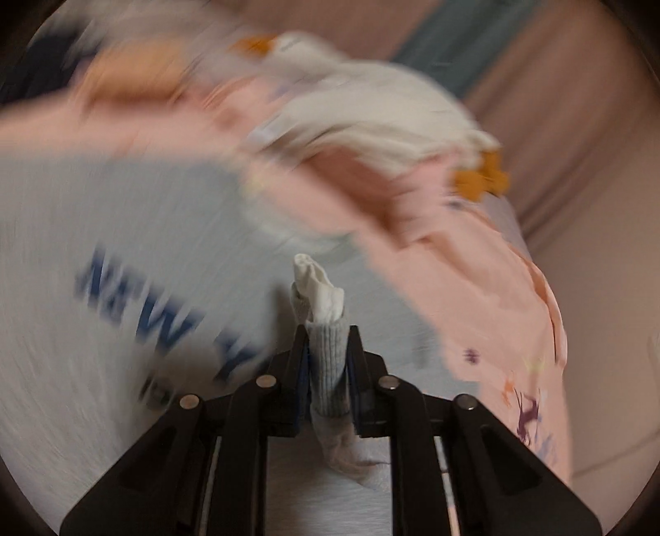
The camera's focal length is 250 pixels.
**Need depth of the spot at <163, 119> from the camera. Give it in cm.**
Roughly 26.8 cm.

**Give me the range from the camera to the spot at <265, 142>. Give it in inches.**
Roughly 12.0 in.

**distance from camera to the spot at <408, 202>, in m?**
Roughly 0.283 m.

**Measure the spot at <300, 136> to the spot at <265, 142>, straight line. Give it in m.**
Roughly 0.053 m.

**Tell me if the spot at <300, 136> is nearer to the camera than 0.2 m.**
No.

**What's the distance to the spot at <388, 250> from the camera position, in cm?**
Roughly 33.4 cm.

